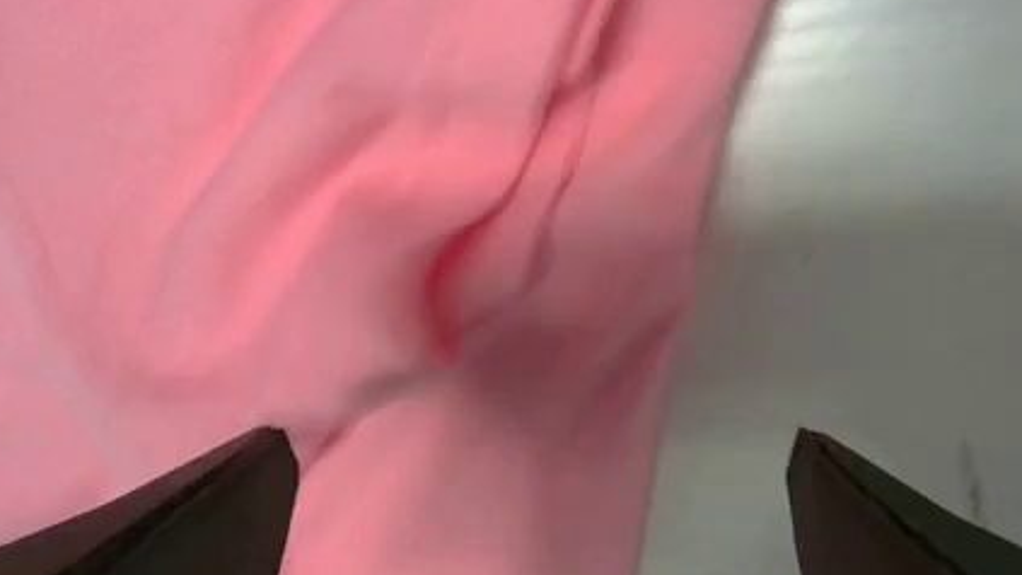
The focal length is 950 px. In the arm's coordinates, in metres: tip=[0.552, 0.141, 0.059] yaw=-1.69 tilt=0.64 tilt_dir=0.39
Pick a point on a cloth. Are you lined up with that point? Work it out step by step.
Cloth: at (286, 90)
Spot straight below the gripper: (611, 375)
Gap right in the image ≈ -0.066 m
Gap up in the image ≈ 0.050 m
Image right, in the arm's axes = (cos(yaw), sin(yaw)) = (cos(-1.69), sin(-1.69)) = (-0.119, -0.993)
Image up, in the arm's axes = (-sin(yaw), cos(yaw)) = (0.993, -0.119)
Move = gap right × image right + gap up × image up = -0.066 × (-0.119, -0.993) + 0.050 × (0.993, -0.119) = (0.058, 0.060) m
New position = tip + move = (0.552, 0.141) + (0.058, 0.060) = (0.610, 0.201) m
Distance to move = √(0.058² + 0.060²) = 0.083 m
Lined up (within 0.02 m)? 0.083 ≥ 0.02, so no
